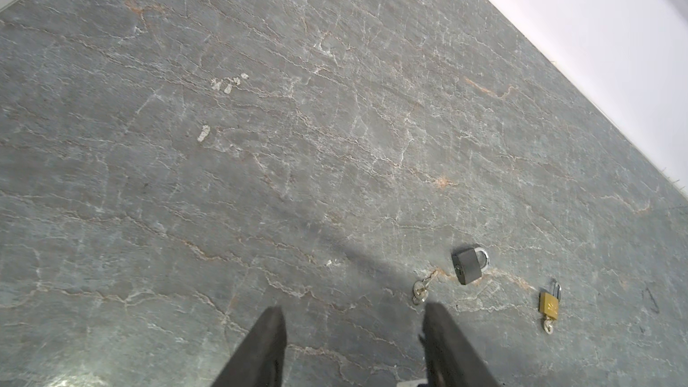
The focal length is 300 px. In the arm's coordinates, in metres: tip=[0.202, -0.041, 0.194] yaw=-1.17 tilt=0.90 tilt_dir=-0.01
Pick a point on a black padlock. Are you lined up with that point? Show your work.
Black padlock: at (469, 258)
Spot straight below the gripper: (245, 289)
Offset right in the image ~ 0.245 m
Offset up in the image ~ 0.023 m
Image right, in the arm's axes = (cos(yaw), sin(yaw)) = (cos(-1.17), sin(-1.17)) = (0.390, -0.921)
Image up, in the arm's axes = (-sin(yaw), cos(yaw)) = (0.921, 0.390)
Move = offset right * image right + offset up * image up = 0.245 * (0.390, -0.921) + 0.023 * (0.921, 0.390) = (0.117, -0.217) m
Target = tip + move = (0.202, -0.041) + (0.117, -0.217) = (0.319, -0.258) m
Length of the move = sqrt(0.117**2 + (-0.217)**2) = 0.247 m
Lined up (within 0.02 m)? 0.247 >= 0.02, so no
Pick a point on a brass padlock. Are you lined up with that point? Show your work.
Brass padlock: at (550, 299)
Spot straight below the gripper: (245, 289)
Offset right in the image ~ 0.378 m
Offset up in the image ~ -0.023 m
Image right, in the arm's axes = (cos(yaw), sin(yaw)) = (cos(-1.17), sin(-1.17)) = (0.390, -0.921)
Image up, in the arm's axes = (-sin(yaw), cos(yaw)) = (0.921, 0.390)
Move = offset right * image right + offset up * image up = 0.378 * (0.390, -0.921) + (-0.023) * (0.921, 0.390) = (0.126, -0.357) m
Target = tip + move = (0.202, -0.041) + (0.126, -0.357) = (0.328, -0.398) m
Length of the move = sqrt(0.126**2 + (-0.357)**2) = 0.379 m
Lined up (within 0.02 m)? 0.379 >= 0.02, so no
